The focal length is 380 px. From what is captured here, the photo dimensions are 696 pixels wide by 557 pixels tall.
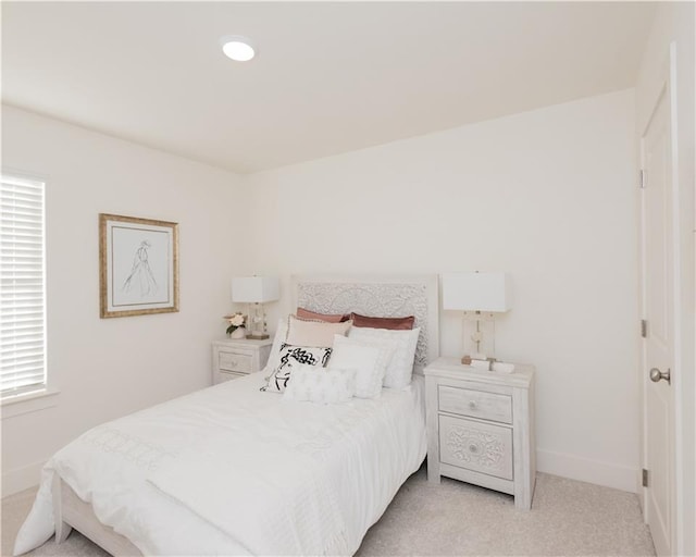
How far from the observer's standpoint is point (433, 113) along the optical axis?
2746mm

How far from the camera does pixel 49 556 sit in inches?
74.9

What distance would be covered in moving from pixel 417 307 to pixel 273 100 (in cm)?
185

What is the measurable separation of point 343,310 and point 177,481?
211 centimetres

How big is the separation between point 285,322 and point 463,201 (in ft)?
5.86

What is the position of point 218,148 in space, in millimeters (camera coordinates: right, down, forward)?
(-1159, -1159, 3422)

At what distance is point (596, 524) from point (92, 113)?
4.06 m

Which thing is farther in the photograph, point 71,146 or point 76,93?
point 71,146

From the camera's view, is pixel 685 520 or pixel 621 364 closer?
pixel 685 520

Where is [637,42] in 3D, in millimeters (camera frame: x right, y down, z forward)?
(1468, -1193, 1944)

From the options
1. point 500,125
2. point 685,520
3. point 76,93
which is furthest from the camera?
point 500,125

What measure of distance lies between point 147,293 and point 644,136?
3.73m

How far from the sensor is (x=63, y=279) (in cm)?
283

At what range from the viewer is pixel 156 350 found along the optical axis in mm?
3439

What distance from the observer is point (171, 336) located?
11.7 feet

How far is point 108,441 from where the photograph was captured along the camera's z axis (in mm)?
1878

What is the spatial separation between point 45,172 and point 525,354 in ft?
12.1

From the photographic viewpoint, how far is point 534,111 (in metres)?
2.71

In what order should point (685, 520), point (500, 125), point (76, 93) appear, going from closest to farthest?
point (685, 520) → point (76, 93) → point (500, 125)

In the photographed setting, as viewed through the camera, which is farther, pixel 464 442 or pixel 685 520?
pixel 464 442

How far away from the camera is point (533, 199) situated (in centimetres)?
273

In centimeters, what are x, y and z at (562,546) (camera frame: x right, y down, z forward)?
(109, 136, 195)

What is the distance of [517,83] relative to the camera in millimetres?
2332
